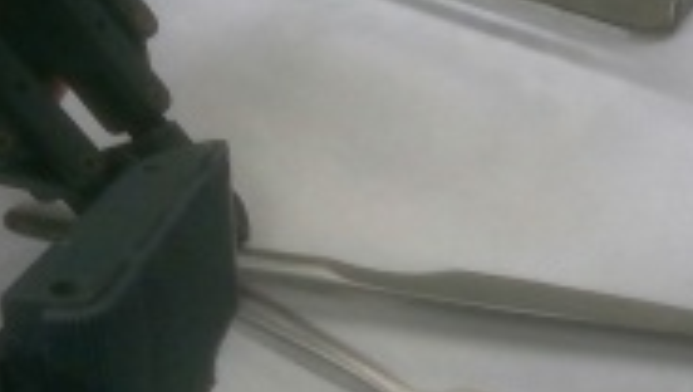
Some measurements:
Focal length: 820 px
sensor-to-point (280, 352) distance: 0.224 meters
point (378, 333) depth (from camera): 0.222 meters
point (216, 194)–point (521, 167) distance: 0.173 meters
point (77, 390) → point (378, 333) length: 0.157 meters
depth order point (521, 167) vs point (216, 194) - farther: point (521, 167)
point (77, 390) distance to camera: 0.070 meters
point (600, 133) distance from lens: 0.254 meters
point (80, 65) depth: 0.224 meters
